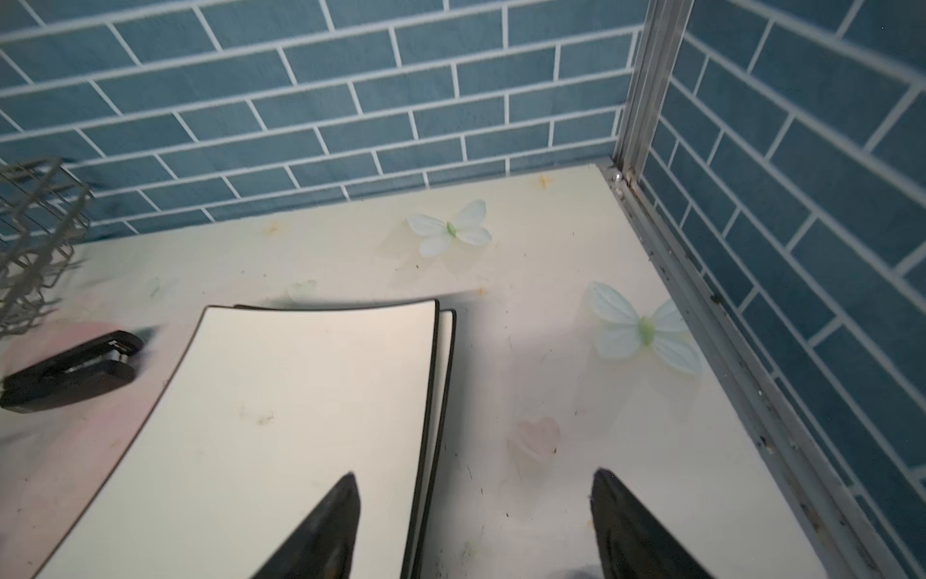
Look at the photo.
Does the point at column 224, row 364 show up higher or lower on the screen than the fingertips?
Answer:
higher
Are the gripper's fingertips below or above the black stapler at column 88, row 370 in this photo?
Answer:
below
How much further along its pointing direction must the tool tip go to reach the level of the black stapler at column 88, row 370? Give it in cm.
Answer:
18.7
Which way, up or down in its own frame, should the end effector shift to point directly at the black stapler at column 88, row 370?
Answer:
down
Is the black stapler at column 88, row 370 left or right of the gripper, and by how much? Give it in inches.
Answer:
left 14.5
